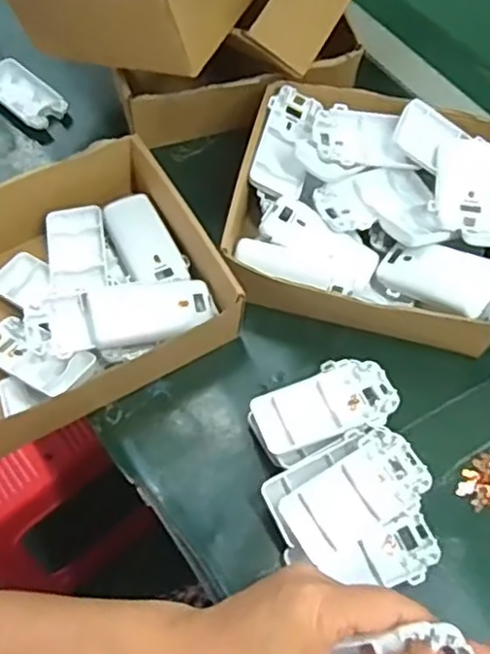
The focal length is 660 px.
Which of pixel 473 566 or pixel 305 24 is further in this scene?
pixel 305 24

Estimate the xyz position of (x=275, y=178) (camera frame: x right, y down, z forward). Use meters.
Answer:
(0.023, -0.119, 0.529)

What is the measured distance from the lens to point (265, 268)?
0.505m

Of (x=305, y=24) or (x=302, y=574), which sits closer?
(x=302, y=574)

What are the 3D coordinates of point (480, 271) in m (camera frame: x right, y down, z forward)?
(0.161, -0.039, 0.474)

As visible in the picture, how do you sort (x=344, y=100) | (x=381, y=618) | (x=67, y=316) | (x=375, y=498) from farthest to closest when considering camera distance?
(x=344, y=100) > (x=67, y=316) > (x=375, y=498) > (x=381, y=618)

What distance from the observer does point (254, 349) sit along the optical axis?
0.525m

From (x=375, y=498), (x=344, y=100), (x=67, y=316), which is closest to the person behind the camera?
(x=375, y=498)

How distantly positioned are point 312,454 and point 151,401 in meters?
0.127

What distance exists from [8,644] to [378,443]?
254mm

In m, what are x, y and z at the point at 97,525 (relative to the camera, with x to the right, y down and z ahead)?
(-0.218, 0.291, 0.970)

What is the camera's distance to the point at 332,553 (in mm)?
426

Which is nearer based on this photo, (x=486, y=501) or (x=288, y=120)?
(x=486, y=501)

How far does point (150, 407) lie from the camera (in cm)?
49.7

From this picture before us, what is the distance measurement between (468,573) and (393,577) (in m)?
0.052

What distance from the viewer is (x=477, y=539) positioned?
1.518ft

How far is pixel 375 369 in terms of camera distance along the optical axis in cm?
47.6

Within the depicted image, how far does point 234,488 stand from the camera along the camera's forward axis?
1.547ft

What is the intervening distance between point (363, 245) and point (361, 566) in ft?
0.785

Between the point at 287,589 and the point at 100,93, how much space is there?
0.488 metres

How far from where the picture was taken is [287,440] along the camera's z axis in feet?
1.478

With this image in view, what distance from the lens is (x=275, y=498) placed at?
436 mm

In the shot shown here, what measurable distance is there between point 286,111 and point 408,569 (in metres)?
0.361
